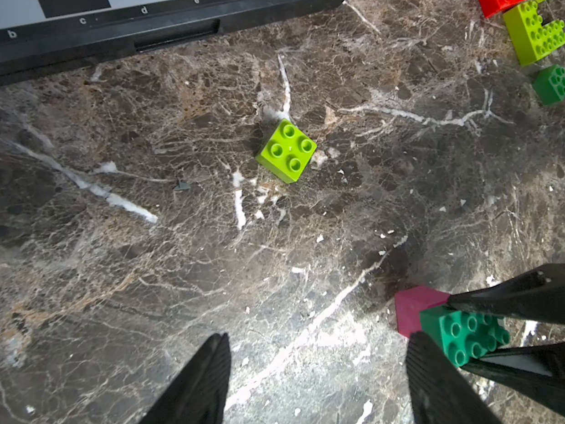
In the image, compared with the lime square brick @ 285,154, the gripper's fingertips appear lower.
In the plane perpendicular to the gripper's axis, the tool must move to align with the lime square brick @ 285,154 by 0.8 inches left and 0.0 inches up.
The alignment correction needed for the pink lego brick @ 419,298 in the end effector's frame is 3.3 inches right and 4.2 inches down.
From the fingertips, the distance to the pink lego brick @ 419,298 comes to 6.9 inches.
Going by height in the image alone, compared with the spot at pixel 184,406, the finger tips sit higher.
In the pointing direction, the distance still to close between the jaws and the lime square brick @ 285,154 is 5.4 inches.
